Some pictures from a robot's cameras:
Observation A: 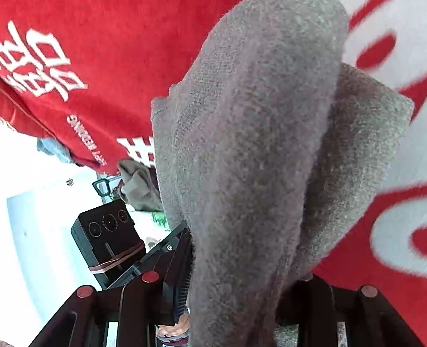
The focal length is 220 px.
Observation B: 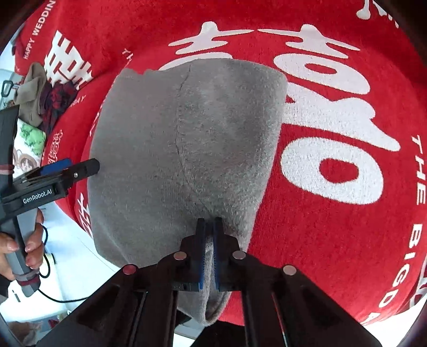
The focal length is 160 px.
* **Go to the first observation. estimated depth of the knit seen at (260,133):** 6.7 centimeters
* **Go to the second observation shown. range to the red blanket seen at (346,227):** 10.9 centimeters
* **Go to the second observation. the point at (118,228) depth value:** 14.8 centimeters
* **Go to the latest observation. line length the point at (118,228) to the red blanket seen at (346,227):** 22.4 centimeters
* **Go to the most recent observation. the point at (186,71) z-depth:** 14.3 centimeters
